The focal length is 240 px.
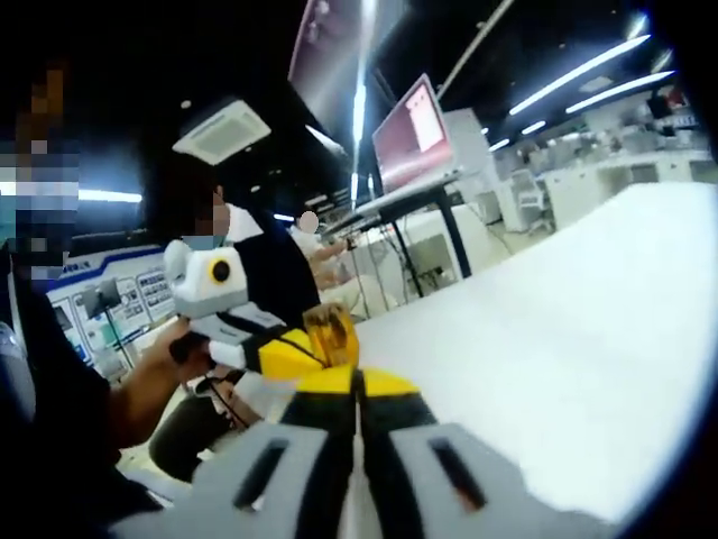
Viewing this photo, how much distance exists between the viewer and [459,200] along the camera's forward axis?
4.334 meters

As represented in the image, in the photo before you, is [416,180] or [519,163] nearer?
[416,180]

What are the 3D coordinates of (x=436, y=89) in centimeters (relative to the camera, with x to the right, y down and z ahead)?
(135.7, -303.9, 305.8)

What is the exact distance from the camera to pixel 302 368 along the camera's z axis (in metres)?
0.160

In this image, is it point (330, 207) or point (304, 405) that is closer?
point (304, 405)

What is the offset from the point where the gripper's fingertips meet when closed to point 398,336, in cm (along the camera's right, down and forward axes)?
(4.1, 3.7, 16.6)

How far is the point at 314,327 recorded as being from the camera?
0.158 metres

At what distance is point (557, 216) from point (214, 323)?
3.161m

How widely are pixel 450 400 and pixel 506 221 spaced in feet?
12.953

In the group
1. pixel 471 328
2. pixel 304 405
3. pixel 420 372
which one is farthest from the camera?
pixel 471 328

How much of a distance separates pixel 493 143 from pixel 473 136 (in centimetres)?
79.6

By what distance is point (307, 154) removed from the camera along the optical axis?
4.158m

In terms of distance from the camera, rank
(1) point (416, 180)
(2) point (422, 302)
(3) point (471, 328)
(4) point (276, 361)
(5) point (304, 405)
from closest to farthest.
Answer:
(5) point (304, 405), (4) point (276, 361), (3) point (471, 328), (2) point (422, 302), (1) point (416, 180)

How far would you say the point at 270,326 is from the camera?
0.202 metres

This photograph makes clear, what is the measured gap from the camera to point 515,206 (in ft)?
9.306

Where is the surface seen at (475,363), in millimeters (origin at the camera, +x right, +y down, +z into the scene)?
(106, 88, 181)

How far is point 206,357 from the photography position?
0.675 feet

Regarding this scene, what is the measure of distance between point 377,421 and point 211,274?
200mm

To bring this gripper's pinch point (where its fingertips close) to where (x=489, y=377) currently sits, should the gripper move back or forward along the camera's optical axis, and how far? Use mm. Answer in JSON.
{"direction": "forward", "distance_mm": 27}

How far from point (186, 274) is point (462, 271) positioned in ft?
2.260

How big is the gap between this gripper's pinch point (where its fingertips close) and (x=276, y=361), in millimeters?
80

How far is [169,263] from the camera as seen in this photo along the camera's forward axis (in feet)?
0.588

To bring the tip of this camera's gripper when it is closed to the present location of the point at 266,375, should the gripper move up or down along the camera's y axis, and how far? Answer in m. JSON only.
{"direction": "down", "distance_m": 0.031}

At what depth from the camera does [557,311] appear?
17.7 cm

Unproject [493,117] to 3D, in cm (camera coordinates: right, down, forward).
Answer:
(307.5, -338.1, 393.5)

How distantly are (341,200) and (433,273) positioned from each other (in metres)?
3.905

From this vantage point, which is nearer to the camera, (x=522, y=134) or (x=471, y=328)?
(x=471, y=328)
